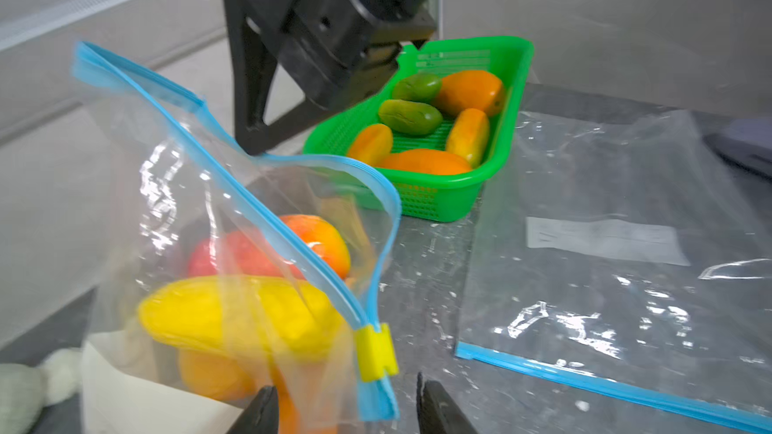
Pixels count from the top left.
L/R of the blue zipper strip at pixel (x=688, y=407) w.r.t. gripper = Right.
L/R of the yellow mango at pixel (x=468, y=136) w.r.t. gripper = Right.
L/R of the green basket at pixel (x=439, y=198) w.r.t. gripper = Right.
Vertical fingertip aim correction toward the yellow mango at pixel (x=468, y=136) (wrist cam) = Up.
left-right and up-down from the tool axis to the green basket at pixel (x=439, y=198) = 11 cm right, 3 cm down.
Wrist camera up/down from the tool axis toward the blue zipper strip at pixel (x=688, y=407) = Down.
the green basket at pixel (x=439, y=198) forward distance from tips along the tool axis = 27 cm.
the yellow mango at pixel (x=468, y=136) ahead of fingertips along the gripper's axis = 37 cm.
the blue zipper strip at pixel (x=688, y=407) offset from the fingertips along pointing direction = 8 cm.
